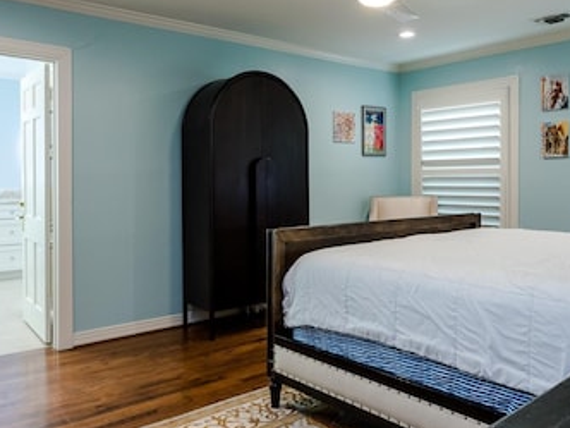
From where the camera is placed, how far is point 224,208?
3965 millimetres

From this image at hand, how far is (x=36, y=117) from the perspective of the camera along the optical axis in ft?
12.9

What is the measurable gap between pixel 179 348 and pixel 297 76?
270 cm

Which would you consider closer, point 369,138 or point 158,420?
point 158,420

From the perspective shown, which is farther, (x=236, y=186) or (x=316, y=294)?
(x=236, y=186)

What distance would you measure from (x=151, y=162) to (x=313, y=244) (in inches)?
71.7

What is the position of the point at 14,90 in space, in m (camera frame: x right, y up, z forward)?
(-3.40, 1.57, 6.59)

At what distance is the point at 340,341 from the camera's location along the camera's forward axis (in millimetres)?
2425

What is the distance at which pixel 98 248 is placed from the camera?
391 cm

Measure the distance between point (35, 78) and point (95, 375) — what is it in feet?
7.40

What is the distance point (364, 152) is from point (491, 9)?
2.09 metres

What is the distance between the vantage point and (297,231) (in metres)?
2.78

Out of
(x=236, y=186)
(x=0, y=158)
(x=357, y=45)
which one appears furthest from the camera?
(x=0, y=158)

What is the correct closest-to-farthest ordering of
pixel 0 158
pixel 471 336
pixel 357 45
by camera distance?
pixel 471 336
pixel 357 45
pixel 0 158

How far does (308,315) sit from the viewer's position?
2.56 meters

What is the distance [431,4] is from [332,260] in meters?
2.24

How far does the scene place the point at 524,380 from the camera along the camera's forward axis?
1772 millimetres

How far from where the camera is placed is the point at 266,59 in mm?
4778

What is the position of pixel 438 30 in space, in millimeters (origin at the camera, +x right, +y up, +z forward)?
(1303, 1562, 4381)

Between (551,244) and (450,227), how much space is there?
3.13ft

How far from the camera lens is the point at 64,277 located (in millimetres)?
3740

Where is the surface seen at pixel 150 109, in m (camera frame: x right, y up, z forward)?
(-1.05, 0.82, 4.09)

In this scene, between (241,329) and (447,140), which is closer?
(241,329)
